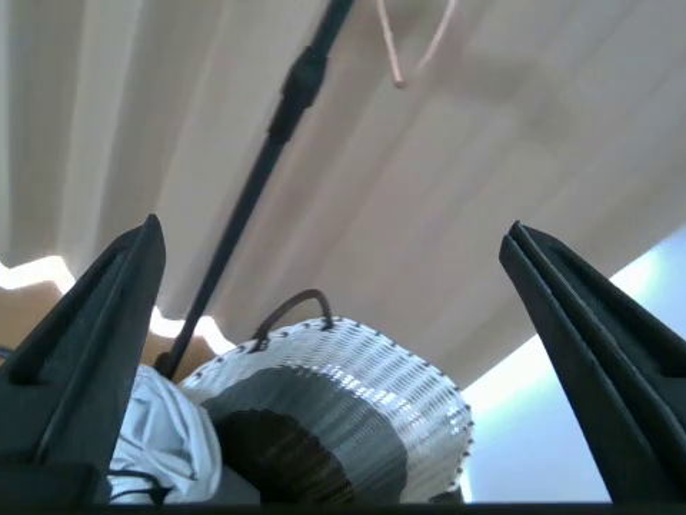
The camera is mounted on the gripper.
**Question:** Tell which is farther away: the surface at (513,342) or the surface at (365,65).
**Answer:** That's the surface at (513,342).

**Question:** How far away does the surface at (556,226) sit from the point where this was shot?
**Answer:** It's roughly 0.960m from the lens.

**Question:** Camera distance of the surface at (433,471)?
**Answer:** Roughly 0.735m.

**Question:** How far back from the lens is the surface at (682,302)?
**Answer:** Around 0.831m.

**Question:** Estimate how far from the lens the surface at (266,89) is.
**Answer:** 0.731m or so.

**Question:** From this vantage point, how far off is the surface at (620,162)?
**Answer:** Roughly 0.875m.

